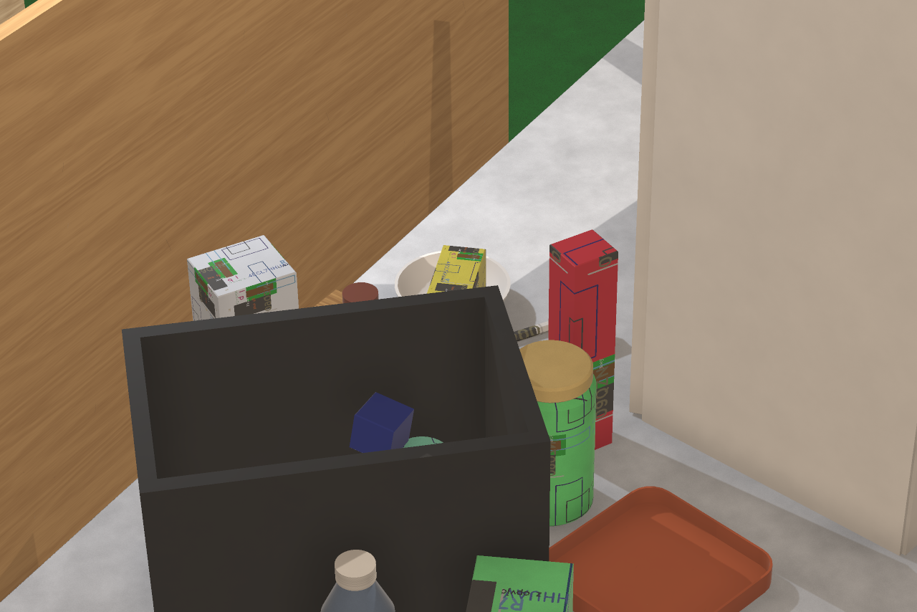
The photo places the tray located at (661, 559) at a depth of 1.92 m.
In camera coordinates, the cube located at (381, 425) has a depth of 1.83 m.
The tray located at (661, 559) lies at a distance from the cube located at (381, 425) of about 0.27 m.
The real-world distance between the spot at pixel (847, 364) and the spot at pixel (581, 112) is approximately 0.70 m.
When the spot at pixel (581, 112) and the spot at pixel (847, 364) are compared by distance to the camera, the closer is the spot at pixel (847, 364).
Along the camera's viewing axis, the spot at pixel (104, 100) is 2.33 m out.
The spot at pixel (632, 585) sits 1.90 m from the camera.
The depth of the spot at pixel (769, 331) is 1.91 m.
